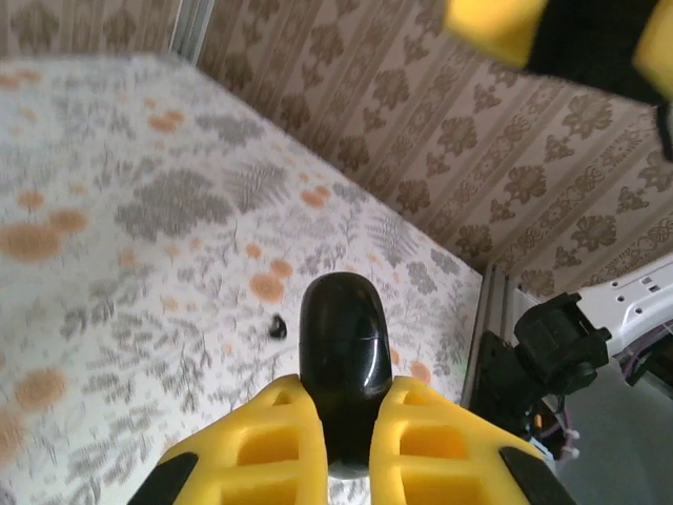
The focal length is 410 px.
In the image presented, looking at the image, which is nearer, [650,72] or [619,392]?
[650,72]

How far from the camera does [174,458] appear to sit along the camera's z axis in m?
0.061

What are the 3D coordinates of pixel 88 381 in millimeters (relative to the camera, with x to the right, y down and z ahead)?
(-185, 94, 299)

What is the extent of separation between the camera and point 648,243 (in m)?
0.662

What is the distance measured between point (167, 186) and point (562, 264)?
65.5 centimetres

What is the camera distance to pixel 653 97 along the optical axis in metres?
0.163

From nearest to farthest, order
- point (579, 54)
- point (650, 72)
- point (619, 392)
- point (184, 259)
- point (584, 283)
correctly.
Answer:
1. point (650, 72)
2. point (579, 54)
3. point (184, 259)
4. point (619, 392)
5. point (584, 283)

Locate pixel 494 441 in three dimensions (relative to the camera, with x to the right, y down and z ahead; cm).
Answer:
(2.5, 3.0, 6.4)

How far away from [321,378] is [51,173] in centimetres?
46.0

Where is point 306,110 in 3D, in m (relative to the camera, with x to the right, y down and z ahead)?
(-0.064, -0.272, 0.784)

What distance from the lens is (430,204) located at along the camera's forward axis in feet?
2.523

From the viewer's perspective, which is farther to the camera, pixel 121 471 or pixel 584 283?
pixel 584 283

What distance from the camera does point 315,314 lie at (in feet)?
0.294

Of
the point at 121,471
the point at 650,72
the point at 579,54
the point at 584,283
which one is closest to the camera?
the point at 650,72

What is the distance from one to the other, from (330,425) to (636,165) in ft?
2.383

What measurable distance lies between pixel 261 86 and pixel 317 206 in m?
0.332

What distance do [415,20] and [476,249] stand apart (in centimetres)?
40.9

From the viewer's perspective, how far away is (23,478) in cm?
24.5

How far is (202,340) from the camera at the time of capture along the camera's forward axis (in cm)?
36.8

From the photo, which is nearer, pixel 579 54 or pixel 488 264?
pixel 579 54

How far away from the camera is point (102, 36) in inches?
25.93

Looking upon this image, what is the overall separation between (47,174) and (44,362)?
221 millimetres

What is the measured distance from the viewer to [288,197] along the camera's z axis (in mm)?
605
